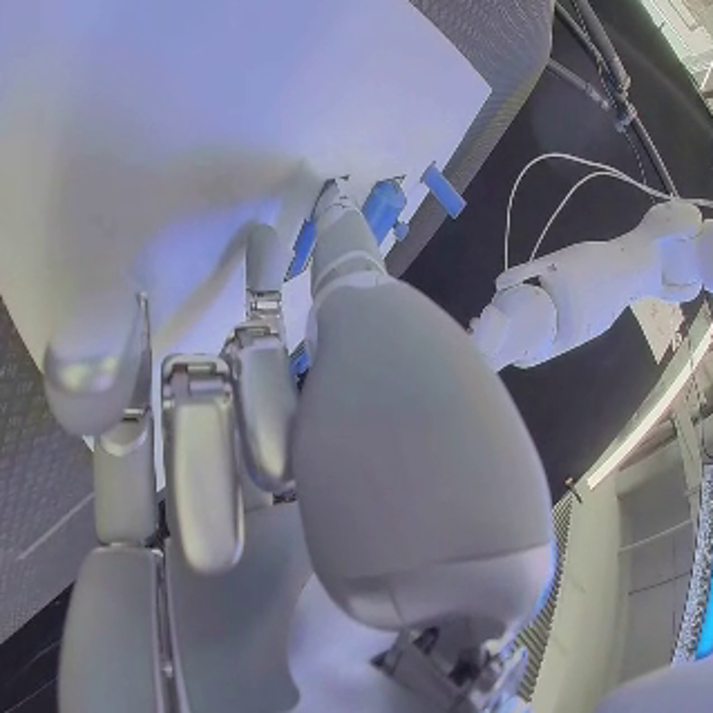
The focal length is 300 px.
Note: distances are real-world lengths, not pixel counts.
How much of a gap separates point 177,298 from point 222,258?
2.4 cm

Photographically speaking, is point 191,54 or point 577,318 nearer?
point 191,54

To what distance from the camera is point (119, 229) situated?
69mm

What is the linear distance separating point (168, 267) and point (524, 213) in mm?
810

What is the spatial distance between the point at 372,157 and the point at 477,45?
0.125 m

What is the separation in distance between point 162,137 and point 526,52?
432mm

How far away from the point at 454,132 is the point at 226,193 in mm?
255

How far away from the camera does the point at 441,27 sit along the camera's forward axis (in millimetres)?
125

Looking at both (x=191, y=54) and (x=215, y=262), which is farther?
(x=215, y=262)

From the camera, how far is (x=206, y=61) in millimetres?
57

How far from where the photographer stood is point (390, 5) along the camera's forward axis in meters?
0.089

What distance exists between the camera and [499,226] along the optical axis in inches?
29.05

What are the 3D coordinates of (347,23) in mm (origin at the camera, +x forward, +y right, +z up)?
(82, 0, 95)

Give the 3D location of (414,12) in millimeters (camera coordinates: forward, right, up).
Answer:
(102, 31, 126)

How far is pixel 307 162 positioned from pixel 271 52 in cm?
5.1

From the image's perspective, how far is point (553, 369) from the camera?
0.963 metres

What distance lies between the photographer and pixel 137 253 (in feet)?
0.263

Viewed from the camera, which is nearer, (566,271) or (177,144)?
(177,144)

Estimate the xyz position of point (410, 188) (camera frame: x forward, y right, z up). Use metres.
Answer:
(0.250, 0.050, 0.118)

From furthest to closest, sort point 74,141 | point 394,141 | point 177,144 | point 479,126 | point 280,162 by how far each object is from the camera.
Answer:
point 479,126
point 394,141
point 280,162
point 177,144
point 74,141

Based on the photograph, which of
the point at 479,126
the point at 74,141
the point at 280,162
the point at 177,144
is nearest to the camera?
the point at 74,141

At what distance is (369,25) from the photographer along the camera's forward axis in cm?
9.0

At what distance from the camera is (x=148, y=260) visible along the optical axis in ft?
0.282
